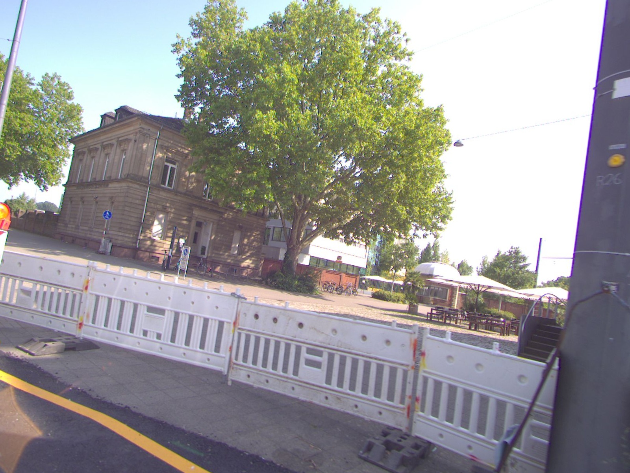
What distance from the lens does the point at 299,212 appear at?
99.6 feet

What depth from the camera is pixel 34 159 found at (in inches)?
1596

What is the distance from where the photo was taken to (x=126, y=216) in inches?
1068

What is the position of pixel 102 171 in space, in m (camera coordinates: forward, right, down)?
(31.96, -17.69, -5.21)

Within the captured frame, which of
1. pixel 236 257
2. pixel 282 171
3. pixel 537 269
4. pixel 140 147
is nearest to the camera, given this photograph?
pixel 282 171

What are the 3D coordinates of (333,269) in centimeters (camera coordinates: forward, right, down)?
(4270, 204, 353)

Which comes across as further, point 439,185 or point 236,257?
point 236,257

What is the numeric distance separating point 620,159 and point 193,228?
30.8m

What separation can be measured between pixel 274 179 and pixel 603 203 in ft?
74.7

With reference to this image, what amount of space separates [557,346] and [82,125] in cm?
4590

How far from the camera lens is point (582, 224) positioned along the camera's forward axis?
2.58 metres

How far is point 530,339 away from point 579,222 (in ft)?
29.9

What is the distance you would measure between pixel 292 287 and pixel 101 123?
67.5 feet

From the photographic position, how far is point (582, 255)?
8.26ft

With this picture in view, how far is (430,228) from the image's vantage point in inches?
1089

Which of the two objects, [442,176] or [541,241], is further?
[541,241]

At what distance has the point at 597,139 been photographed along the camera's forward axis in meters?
2.57

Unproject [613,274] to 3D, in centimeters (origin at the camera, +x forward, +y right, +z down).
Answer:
(232, 174, 22)

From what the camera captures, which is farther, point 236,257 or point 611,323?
point 236,257

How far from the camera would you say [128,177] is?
27.1 m

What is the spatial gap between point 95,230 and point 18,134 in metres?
17.0

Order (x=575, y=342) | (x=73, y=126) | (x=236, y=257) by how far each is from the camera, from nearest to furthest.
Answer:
(x=575, y=342) → (x=236, y=257) → (x=73, y=126)

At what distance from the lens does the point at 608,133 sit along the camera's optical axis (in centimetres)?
250
